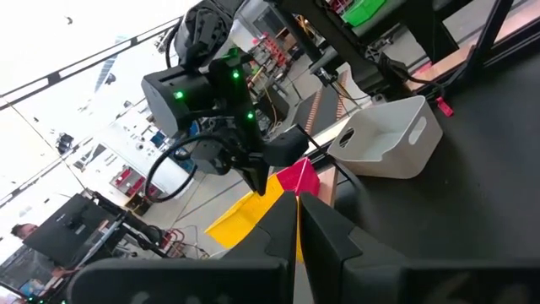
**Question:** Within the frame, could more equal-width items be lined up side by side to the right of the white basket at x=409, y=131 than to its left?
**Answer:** no

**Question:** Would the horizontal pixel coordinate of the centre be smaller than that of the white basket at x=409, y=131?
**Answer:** yes

